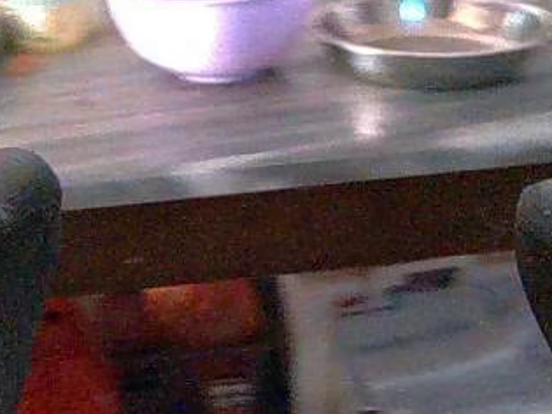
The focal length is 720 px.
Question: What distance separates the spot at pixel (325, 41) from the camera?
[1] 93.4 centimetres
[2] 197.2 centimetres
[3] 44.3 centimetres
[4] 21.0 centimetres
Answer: [3] 44.3 centimetres

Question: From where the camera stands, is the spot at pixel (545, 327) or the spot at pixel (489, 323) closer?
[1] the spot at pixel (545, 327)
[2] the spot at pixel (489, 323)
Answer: [1] the spot at pixel (545, 327)

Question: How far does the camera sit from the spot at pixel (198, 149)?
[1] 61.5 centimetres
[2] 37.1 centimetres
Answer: [2] 37.1 centimetres

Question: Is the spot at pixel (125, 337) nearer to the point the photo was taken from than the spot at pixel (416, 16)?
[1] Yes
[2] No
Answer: [2] No

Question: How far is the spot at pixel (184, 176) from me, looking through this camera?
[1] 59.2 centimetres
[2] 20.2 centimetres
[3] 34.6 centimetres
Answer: [3] 34.6 centimetres

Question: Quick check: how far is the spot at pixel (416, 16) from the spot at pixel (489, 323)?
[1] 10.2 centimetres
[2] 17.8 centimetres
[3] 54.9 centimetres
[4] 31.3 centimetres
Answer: [3] 54.9 centimetres

